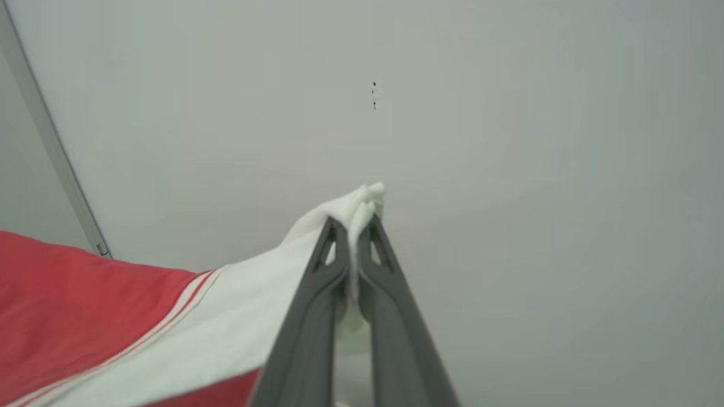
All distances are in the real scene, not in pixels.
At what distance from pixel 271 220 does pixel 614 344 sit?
55.1 cm

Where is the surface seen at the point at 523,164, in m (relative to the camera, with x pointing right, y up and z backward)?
(0.197, 0.048, -0.420)

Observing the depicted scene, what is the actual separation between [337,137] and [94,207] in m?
0.62

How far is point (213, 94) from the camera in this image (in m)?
0.51

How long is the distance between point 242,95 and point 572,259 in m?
0.51

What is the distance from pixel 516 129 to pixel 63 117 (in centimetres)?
82.3

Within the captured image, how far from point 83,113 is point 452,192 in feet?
2.27

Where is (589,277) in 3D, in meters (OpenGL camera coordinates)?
(0.301, -0.098, -0.455)

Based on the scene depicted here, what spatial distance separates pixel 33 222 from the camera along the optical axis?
73.8cm

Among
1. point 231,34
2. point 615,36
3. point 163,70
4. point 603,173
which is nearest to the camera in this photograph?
point 615,36

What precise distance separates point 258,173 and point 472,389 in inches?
20.41

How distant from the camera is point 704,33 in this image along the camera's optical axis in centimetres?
30.4

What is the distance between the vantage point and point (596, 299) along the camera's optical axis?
18.24 inches

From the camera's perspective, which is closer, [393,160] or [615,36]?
[615,36]

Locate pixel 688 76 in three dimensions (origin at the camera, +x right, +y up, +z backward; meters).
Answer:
(0.323, 0.125, -0.332)

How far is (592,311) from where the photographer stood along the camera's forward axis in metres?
0.47

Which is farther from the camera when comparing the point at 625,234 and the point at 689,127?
the point at 625,234

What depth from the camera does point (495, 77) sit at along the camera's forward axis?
387 mm

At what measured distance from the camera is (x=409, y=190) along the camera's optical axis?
1.575ft

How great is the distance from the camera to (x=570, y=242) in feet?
1.46

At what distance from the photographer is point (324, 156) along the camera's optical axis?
497 millimetres

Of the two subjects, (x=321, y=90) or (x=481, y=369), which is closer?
(x=321, y=90)

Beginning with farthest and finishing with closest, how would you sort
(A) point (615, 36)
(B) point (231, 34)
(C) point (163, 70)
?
1. (C) point (163, 70)
2. (B) point (231, 34)
3. (A) point (615, 36)
